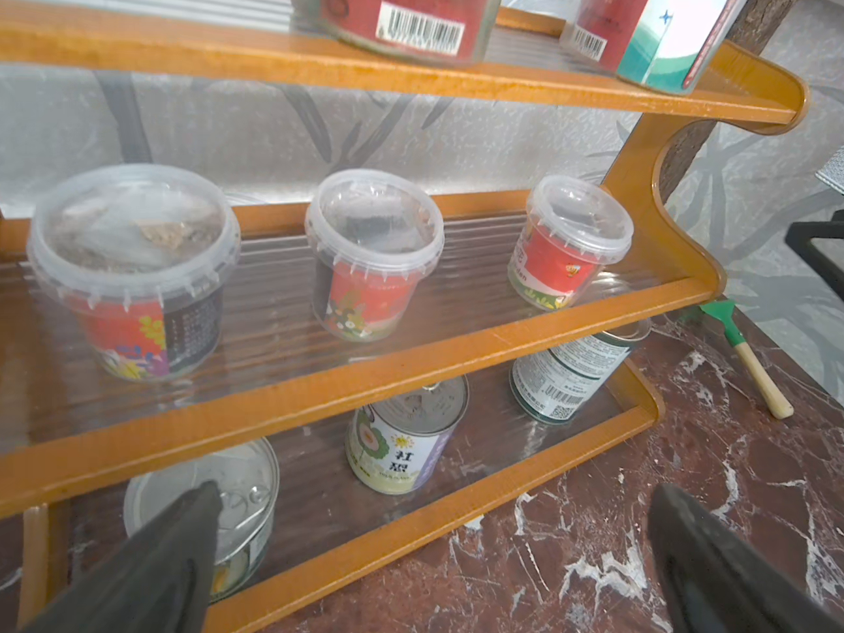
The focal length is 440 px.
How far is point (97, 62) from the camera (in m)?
0.12
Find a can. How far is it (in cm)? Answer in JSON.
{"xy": [400, 431], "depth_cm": 27.4}
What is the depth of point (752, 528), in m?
0.41
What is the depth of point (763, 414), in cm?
53.0
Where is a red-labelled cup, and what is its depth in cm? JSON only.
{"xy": [374, 221], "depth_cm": 22.1}
